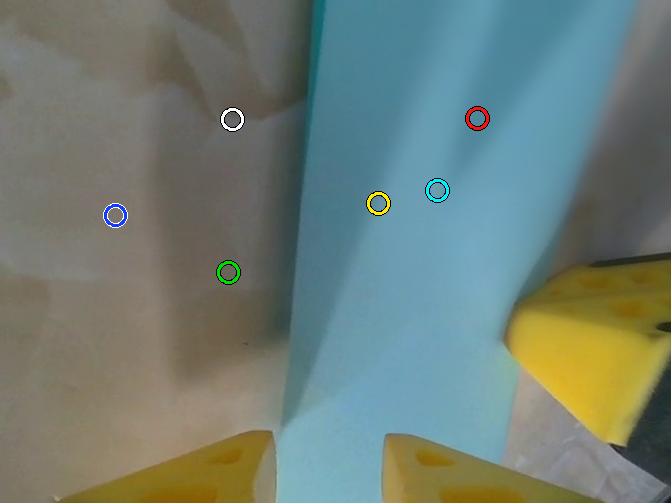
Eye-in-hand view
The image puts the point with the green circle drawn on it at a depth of 8.6 centimeters.
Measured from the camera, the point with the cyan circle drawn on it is 11.2 centimeters away.
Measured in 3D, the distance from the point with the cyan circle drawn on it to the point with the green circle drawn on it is 5.1 centimeters.
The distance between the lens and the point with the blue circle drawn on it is 7.2 centimeters.
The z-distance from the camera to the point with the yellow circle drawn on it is 10.2 centimeters.
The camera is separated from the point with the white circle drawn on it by 7.9 centimeters.
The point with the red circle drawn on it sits 11.3 centimeters from the camera.
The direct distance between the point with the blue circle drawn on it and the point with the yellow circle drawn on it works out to 5.0 centimeters.
